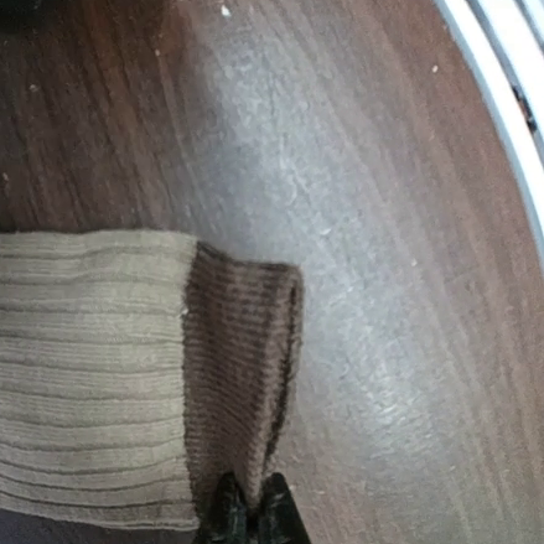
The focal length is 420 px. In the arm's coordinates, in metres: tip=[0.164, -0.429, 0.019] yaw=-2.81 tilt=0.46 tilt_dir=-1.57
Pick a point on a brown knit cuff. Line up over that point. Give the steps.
Brown knit cuff: at (243, 320)
Where the gripper would land: (245, 473)
Offset right in the image ≈ -0.003 m
Offset up in the image ≈ 0.043 m
Image right, in the arm's axes = (cos(yaw), sin(yaw)) = (cos(-2.81), sin(-2.81)) = (-0.946, -0.326)
Image up, in the arm's axes = (-sin(yaw), cos(yaw)) = (0.326, -0.946)
Move = offset right * image right + offset up * image up = -0.003 * (-0.946, -0.326) + 0.043 * (0.326, -0.946) = (0.017, -0.040) m
New position = tip + move = (0.164, -0.429) + (0.017, -0.040) = (0.181, -0.469) m
Length of the move = sqrt(0.017^2 + (-0.040)^2) = 0.043 m
Lined up before moving (within 0.02 m)? 0.043 >= 0.02, so no
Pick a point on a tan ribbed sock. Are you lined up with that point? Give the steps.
Tan ribbed sock: at (81, 378)
Where the gripper would land: (245, 473)
Offset right in the image ≈ -0.042 m
Offset up in the image ≈ 0.027 m
Image right, in the arm's axes = (cos(yaw), sin(yaw)) = (cos(-2.81), sin(-2.81)) = (-0.946, -0.326)
Image up, in the arm's axes = (-sin(yaw), cos(yaw)) = (0.326, -0.946)
Move = offset right * image right + offset up * image up = -0.042 * (-0.946, -0.326) + 0.027 * (0.326, -0.946) = (0.049, -0.012) m
New position = tip + move = (0.164, -0.429) + (0.049, -0.012) = (0.213, -0.441) m
Length of the move = sqrt(0.049^2 + (-0.012)^2) = 0.050 m
Lined up (within 0.02 m)? 0.050 >= 0.02, so no
